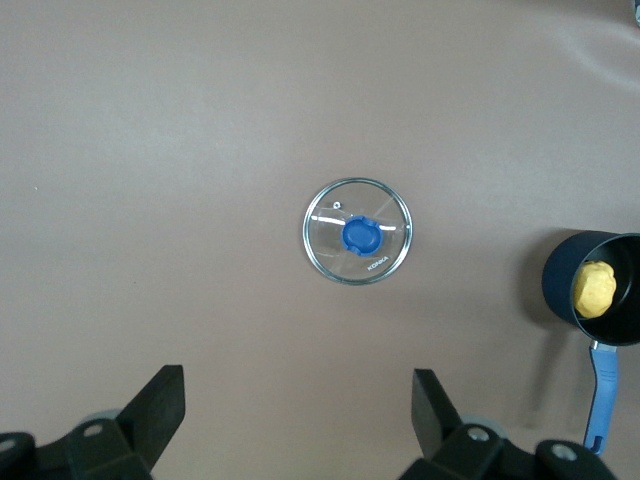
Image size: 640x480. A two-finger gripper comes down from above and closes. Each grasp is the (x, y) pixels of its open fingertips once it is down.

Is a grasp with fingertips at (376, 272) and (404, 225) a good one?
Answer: No

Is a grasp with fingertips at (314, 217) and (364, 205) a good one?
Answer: No

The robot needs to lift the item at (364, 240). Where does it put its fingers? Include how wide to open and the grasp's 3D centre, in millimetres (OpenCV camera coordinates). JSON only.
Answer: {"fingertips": [[341, 251], [378, 216]], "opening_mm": 79, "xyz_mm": [57, -16, 603]}

